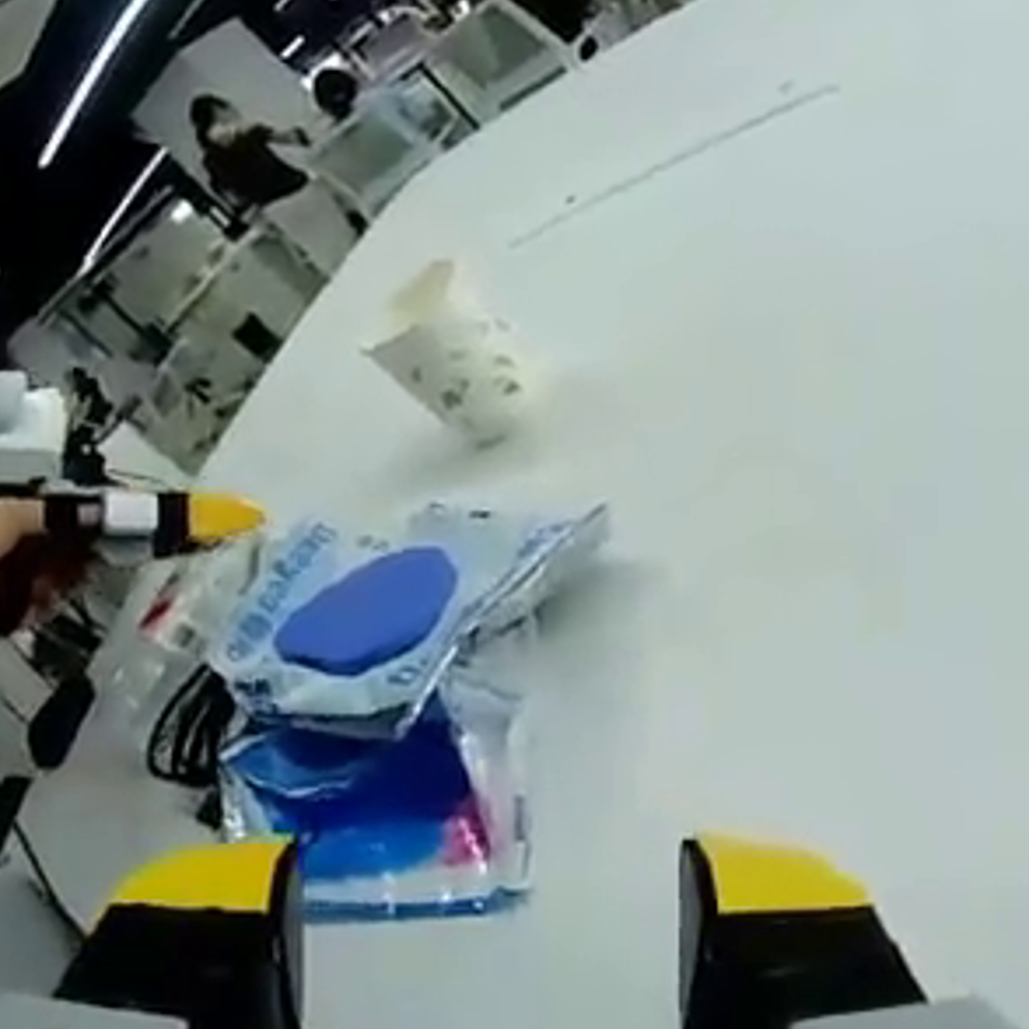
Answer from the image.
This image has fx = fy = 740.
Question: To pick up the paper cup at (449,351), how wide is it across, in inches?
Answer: about 2.2 in

